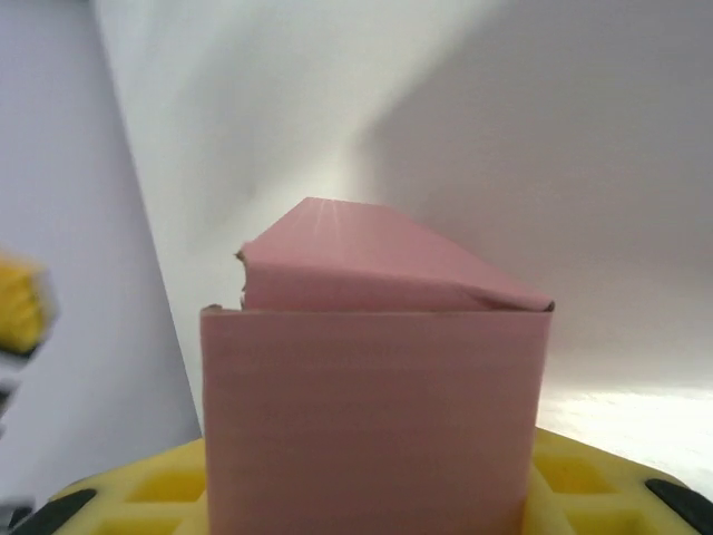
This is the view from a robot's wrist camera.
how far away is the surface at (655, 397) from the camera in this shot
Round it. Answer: 13 centimetres
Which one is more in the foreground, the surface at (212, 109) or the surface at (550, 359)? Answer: the surface at (550, 359)
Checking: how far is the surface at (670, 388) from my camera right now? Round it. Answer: 13 centimetres
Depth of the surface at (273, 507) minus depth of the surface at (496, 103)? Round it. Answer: -10 centimetres
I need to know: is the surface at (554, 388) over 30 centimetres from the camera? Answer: no
